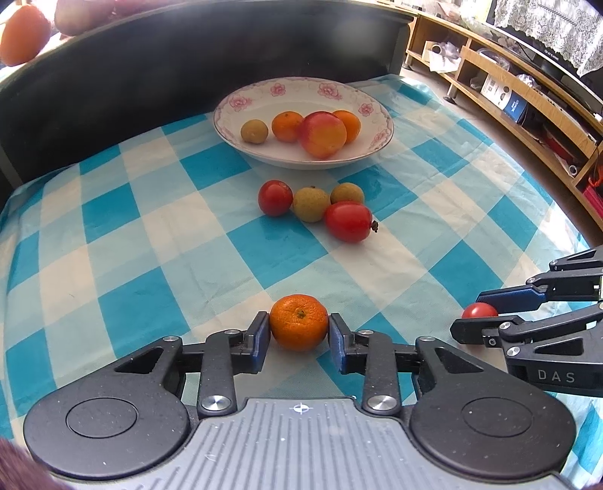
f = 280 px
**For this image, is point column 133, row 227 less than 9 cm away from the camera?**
Nope.

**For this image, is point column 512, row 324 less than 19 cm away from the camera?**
Yep.

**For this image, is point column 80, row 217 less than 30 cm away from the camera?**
Yep.

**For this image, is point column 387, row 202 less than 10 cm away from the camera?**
Nope.

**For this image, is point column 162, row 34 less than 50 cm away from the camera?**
Yep.

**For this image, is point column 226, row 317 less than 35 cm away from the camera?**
Yep.

